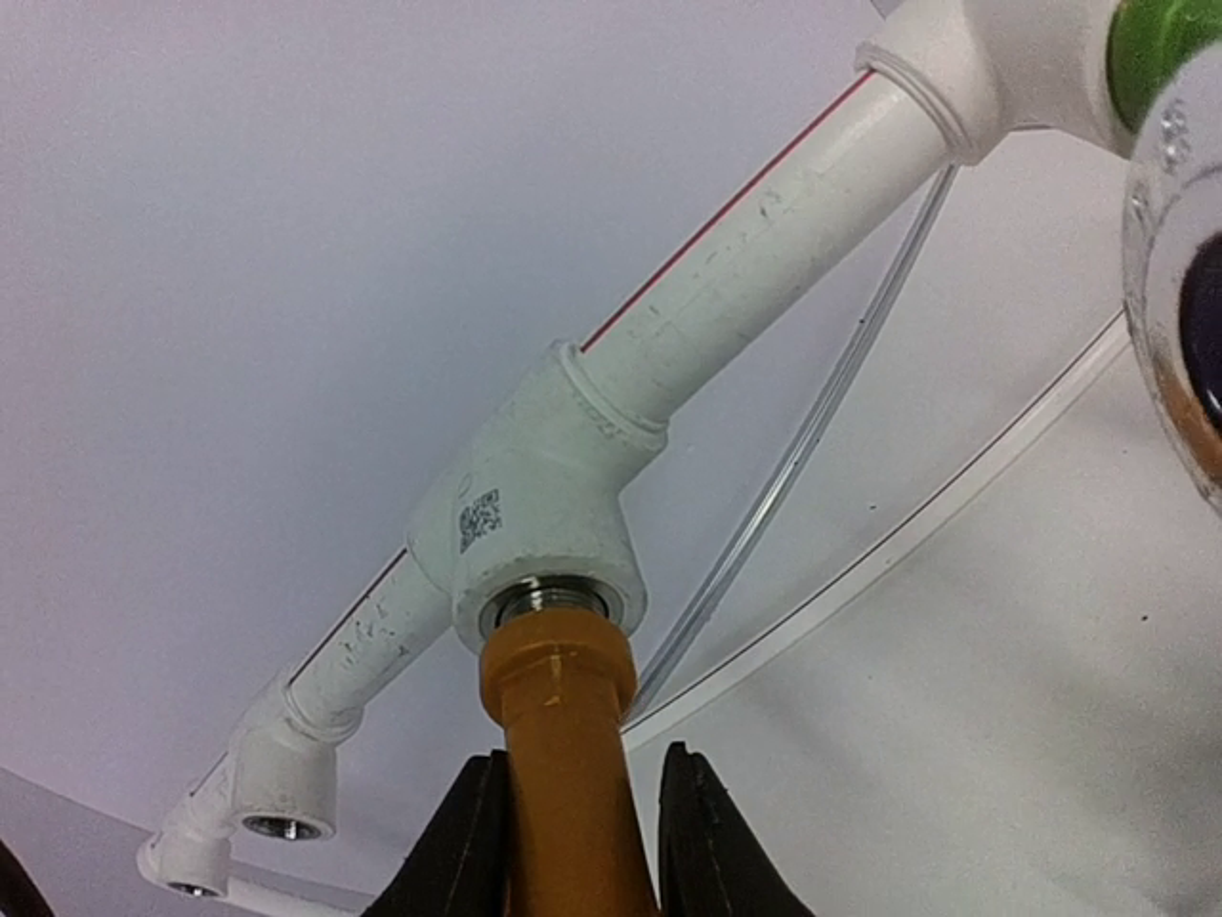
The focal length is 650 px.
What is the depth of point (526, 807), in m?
0.077
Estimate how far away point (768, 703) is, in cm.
50.2
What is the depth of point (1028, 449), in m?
0.421
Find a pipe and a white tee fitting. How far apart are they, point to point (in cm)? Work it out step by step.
Pipe: pixel (871, 148), depth ≈ 10.3 cm
White tee fitting: pixel (548, 467), depth ≈ 13.1 cm
Difference across the image ≈ 8.4 cm
Depth difference = 13.1 - 10.3 = 2.8 cm
Straight-line distance = √(difference across the image² + depth difference²) = √(8.4² + 2.8²) = 8.9 cm
